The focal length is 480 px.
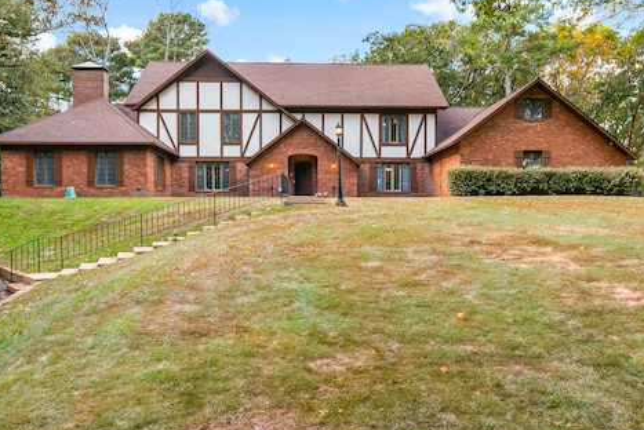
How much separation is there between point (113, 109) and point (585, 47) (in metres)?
37.8

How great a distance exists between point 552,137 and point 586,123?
5.81 feet

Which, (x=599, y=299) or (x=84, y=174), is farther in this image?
(x=84, y=174)

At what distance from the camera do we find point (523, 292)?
6398 mm

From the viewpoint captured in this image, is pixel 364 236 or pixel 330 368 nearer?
pixel 330 368

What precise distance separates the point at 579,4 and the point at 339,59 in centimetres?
2923

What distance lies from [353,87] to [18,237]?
65.6 ft

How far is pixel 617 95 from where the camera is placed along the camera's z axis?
127 ft

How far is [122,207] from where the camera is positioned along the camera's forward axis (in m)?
18.5

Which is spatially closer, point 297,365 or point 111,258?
point 297,365

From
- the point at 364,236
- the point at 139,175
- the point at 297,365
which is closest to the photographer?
the point at 297,365

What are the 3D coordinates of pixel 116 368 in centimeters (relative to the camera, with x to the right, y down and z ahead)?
(-209, 156, 484)

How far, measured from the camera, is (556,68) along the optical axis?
41863 millimetres

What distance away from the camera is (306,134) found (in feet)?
81.7

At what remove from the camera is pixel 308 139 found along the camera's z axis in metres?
24.9

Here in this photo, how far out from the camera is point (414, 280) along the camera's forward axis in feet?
23.4

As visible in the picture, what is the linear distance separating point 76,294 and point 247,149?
63.0 feet

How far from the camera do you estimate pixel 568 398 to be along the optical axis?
3963 millimetres

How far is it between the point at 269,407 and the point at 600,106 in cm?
4405

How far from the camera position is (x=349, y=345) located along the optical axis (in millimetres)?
5045

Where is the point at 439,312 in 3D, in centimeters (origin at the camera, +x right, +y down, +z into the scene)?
(143, 119, 586)

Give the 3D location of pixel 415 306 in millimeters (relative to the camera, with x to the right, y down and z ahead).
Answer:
(1189, 1162, 6076)

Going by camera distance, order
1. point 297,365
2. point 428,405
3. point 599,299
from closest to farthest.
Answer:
1. point 428,405
2. point 297,365
3. point 599,299
